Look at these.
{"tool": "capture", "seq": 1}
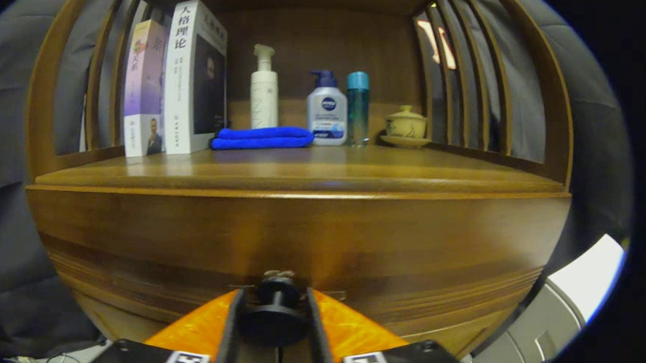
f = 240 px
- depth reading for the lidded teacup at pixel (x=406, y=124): 382 mm
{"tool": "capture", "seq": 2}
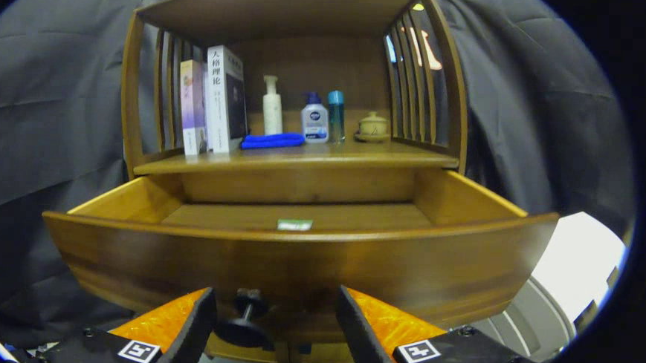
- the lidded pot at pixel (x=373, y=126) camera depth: 560 mm
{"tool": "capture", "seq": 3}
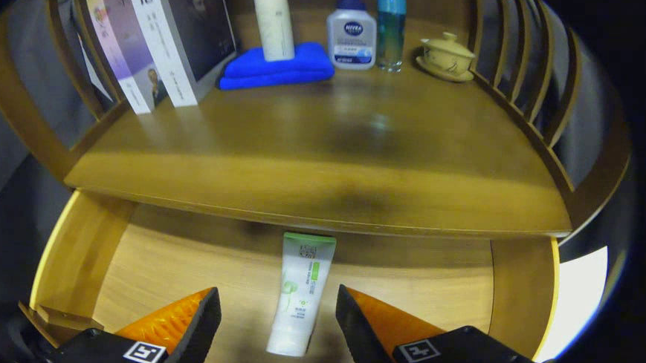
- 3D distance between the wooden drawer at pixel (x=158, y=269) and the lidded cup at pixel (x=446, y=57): 487 mm
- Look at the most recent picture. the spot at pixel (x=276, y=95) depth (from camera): 246 mm
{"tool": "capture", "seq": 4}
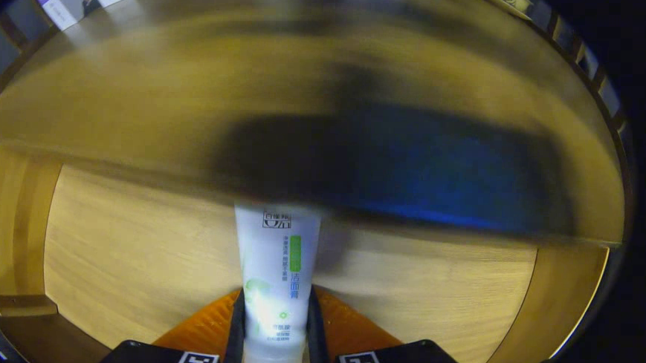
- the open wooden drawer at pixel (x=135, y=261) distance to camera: 139 mm
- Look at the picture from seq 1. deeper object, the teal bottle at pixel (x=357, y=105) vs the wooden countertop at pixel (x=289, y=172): the teal bottle
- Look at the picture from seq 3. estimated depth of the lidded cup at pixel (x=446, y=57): 258 mm
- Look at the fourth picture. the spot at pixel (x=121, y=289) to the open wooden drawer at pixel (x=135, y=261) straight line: 37 mm
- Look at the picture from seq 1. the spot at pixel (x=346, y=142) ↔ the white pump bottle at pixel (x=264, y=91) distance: 162 mm
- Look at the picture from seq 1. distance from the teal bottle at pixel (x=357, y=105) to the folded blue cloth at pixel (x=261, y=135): 167 mm
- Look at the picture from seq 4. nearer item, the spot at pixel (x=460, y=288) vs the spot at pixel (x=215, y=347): the spot at pixel (x=215, y=347)
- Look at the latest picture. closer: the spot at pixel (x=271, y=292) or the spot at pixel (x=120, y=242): the spot at pixel (x=271, y=292)
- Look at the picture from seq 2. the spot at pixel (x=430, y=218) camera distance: 389 mm
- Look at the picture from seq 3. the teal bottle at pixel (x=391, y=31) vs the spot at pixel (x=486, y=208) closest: the spot at pixel (x=486, y=208)
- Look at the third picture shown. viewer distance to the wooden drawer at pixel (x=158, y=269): 225 mm
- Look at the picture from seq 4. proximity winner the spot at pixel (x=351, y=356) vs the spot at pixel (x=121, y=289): the spot at pixel (x=351, y=356)
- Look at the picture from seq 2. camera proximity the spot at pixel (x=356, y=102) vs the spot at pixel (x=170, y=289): the spot at pixel (x=170, y=289)
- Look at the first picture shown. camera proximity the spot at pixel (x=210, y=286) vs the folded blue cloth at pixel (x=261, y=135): the spot at pixel (x=210, y=286)
